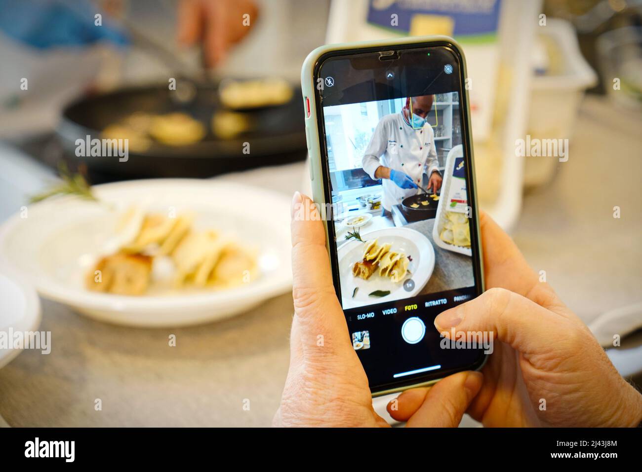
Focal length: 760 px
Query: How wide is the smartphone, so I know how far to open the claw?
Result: 74 mm
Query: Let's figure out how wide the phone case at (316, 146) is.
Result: 75 mm
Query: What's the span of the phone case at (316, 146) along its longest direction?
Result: 159 mm
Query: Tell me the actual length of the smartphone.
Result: 164 mm
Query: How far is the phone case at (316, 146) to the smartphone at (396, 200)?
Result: 46 mm
